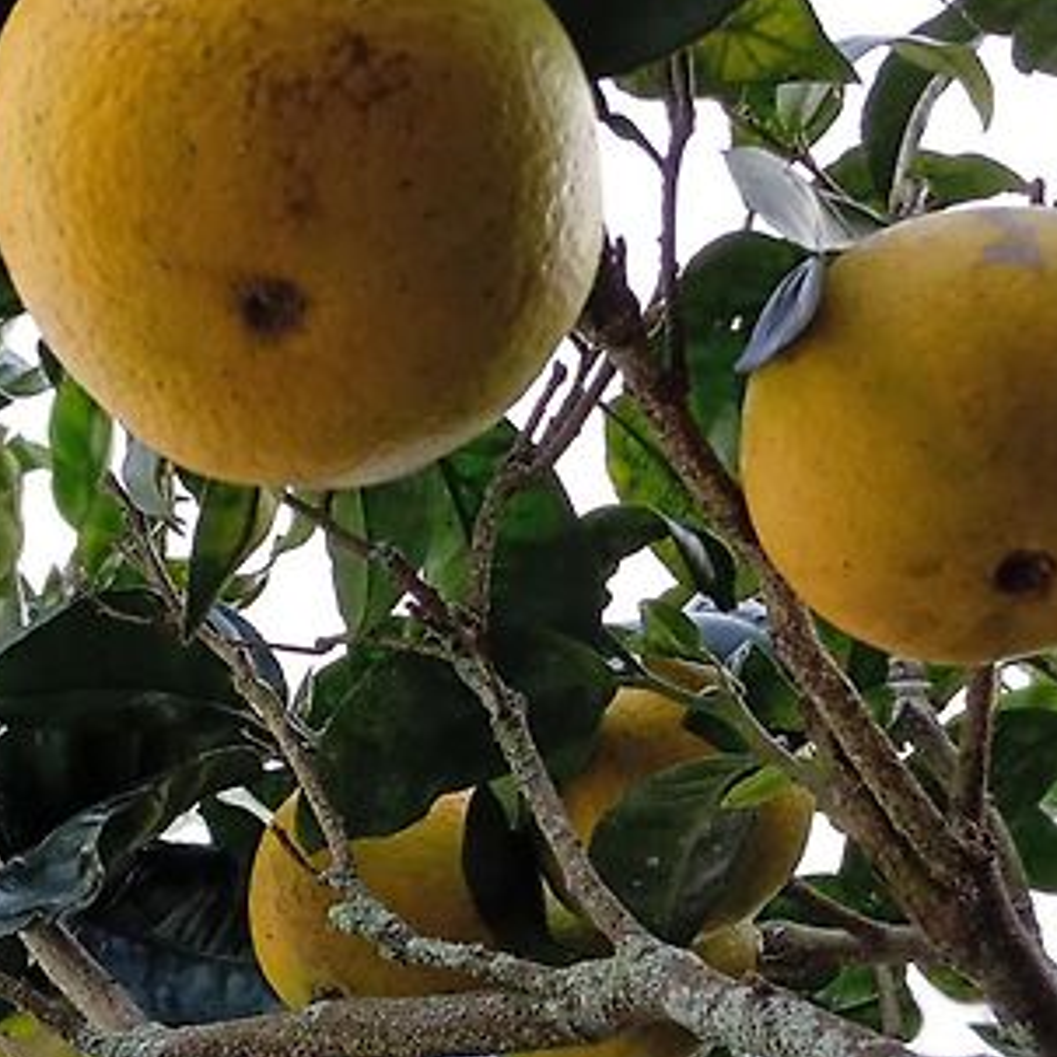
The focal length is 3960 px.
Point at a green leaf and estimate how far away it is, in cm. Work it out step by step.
Pixel: (439, 722)
Edge pixels: (320, 757), (610, 677)
Size in the image = sqrt((610 - 320)^2 + (757 - 677)^2) = 301 px
True size: about 8.2 cm
Depth = focal length * true size / size in the image = 3960 * 8.2 / 301 = 107.9 cm
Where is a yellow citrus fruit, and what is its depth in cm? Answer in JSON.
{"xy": [988, 435], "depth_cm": 87.6}
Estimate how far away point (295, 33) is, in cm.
82.6
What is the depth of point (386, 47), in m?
0.825
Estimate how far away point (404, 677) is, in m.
1.072
